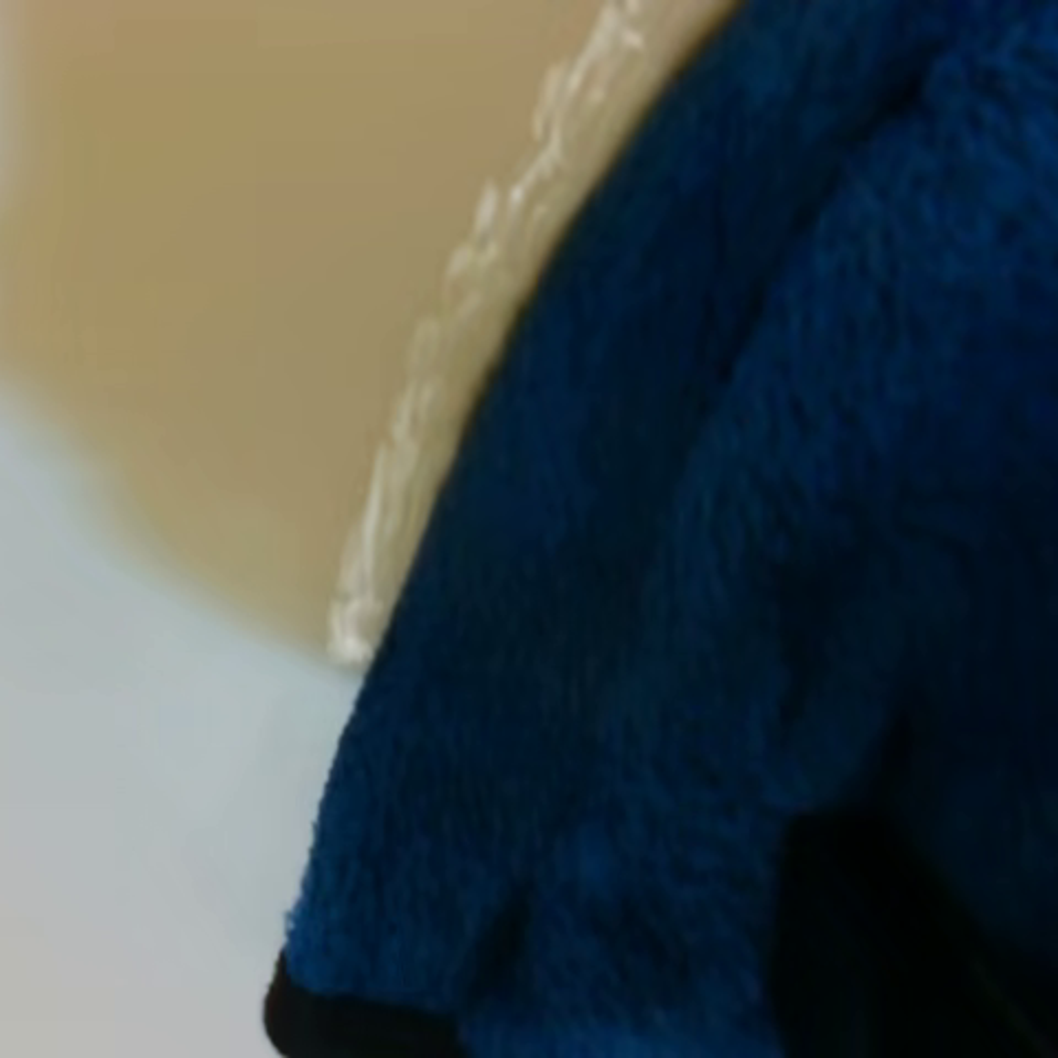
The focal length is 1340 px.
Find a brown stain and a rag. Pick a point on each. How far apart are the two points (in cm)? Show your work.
Brown stain: at (221, 289), depth: about 12.0 cm
Rag: at (726, 596), depth: about 11.9 cm
Difference across the image: about 5.2 cm
Depth difference = 12.0 - 11.9 = 0.1 cm
Distance = sqrt(difference across the image^2 + depth difference^2) = sqrt(5.2^2 + 0.1^2) = 5.2 cm
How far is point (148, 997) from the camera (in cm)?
16.2
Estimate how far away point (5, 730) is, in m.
0.15
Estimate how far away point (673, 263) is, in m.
0.11
